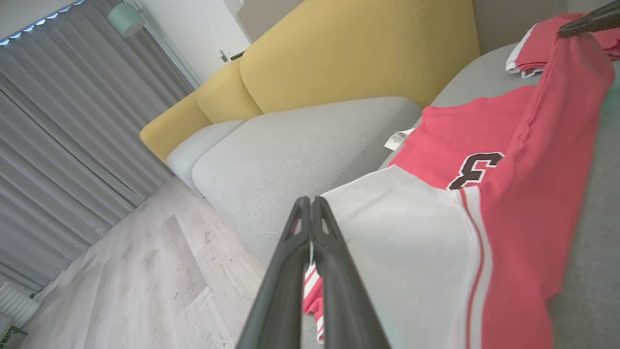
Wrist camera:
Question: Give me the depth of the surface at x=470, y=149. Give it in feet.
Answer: Close to 1.0 feet.

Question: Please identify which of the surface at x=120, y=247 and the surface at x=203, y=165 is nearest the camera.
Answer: The surface at x=203, y=165, it seems.

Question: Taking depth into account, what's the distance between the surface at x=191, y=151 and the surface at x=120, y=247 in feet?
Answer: 4.0 feet or so.

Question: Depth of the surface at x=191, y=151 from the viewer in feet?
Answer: Depth: 5.4 feet.

